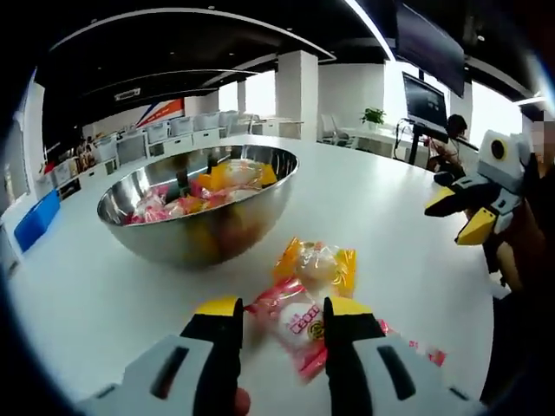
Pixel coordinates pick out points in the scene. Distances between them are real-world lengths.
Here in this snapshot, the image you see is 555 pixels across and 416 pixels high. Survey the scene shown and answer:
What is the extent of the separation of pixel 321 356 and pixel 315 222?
6.69 inches

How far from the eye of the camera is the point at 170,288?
13.9 centimetres

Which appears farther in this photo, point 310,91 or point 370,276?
point 310,91

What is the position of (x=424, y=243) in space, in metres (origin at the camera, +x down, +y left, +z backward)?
(0.042, -0.186, -0.186)

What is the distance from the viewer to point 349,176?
0.395m

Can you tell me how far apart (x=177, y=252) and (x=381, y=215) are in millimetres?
264

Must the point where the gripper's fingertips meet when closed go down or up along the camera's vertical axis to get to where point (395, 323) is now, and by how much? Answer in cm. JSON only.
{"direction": "down", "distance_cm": 4.0}

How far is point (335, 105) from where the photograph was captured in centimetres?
415.4

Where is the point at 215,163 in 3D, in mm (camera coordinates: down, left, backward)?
(-60, 85, -213)

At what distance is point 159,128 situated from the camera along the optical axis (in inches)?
63.80

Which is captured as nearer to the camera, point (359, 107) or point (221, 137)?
point (221, 137)

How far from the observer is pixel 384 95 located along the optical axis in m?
3.223

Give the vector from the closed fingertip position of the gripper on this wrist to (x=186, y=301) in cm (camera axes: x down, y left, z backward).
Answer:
(2.8, 8.3, -0.5)

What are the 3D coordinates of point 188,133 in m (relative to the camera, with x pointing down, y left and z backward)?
(-0.996, 1.209, -1.955)

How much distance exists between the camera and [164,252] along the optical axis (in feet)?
0.307

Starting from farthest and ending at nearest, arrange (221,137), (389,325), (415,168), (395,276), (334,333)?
(221,137), (415,168), (395,276), (389,325), (334,333)

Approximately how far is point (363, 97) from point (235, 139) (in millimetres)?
4220

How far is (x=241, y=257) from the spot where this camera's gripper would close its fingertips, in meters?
0.069

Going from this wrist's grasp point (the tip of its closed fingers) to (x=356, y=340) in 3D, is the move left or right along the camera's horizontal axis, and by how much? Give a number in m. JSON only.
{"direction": "right", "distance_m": 0.032}

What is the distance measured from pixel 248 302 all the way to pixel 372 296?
106 millimetres

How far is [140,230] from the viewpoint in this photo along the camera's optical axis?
0.076m

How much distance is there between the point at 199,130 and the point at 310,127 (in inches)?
112.89

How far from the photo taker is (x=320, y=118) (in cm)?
448.1

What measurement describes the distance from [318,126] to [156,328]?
511.8 centimetres

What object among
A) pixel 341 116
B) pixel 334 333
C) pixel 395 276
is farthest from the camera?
pixel 341 116

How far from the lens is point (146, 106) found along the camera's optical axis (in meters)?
4.901

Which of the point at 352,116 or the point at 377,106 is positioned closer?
the point at 377,106
